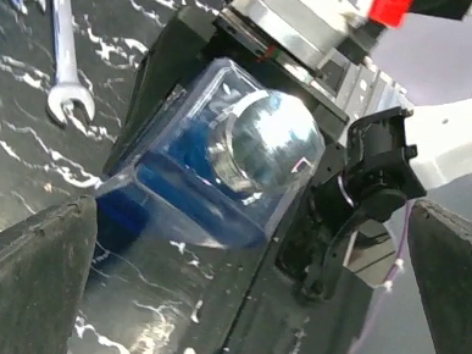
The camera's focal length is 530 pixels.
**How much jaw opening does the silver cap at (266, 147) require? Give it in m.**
0.039 meters.

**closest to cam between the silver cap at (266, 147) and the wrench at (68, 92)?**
The silver cap.

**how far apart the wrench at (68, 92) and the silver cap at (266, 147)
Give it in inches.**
14.6 inches.

